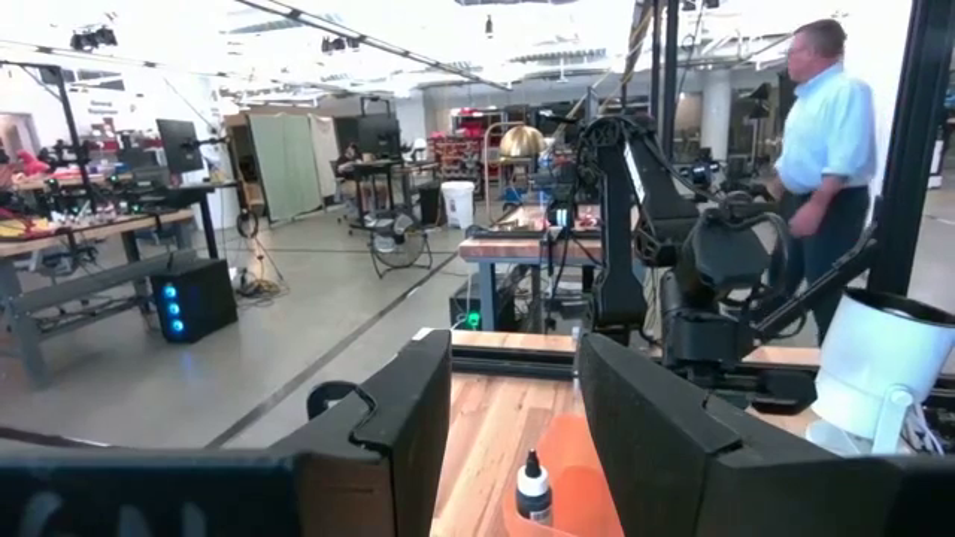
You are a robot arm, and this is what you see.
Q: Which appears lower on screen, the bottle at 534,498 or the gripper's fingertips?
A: the bottle at 534,498
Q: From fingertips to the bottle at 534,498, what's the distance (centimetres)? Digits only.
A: 34.7
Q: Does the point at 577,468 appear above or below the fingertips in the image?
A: below
